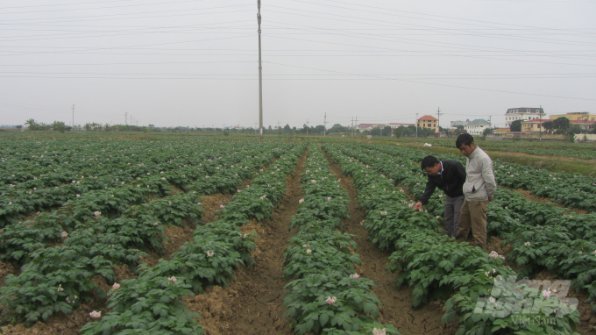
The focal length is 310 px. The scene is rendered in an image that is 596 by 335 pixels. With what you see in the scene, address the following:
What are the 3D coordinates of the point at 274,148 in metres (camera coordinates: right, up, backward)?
(-2.06, 1.67, -27.72)

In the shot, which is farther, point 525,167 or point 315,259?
point 525,167

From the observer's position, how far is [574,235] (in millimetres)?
5906

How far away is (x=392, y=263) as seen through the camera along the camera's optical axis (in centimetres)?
531

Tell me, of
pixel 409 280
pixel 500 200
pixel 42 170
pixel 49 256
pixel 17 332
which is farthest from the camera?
pixel 42 170

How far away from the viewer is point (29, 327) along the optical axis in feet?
11.2

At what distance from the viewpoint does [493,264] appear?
157 inches

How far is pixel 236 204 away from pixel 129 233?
2.43m

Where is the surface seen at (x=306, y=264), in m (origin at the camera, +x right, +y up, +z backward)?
(0.12, -1.36, -4.39)

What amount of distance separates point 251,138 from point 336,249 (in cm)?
5635

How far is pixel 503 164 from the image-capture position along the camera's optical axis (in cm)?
1872

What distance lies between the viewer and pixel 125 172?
39.0 ft

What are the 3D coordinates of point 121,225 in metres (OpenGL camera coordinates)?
(-3.23, -1.06, -5.72)

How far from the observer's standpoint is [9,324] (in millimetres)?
3383

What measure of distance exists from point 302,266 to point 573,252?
3905mm

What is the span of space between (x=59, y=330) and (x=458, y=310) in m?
4.54

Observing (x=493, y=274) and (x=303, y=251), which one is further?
(x=303, y=251)

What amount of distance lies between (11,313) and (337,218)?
522 cm

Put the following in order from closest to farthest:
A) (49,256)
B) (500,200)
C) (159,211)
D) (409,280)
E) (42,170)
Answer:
(49,256) → (409,280) → (159,211) → (500,200) → (42,170)

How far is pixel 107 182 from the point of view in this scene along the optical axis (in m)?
10.1

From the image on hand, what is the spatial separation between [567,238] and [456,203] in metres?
1.80

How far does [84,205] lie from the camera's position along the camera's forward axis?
21.8 ft
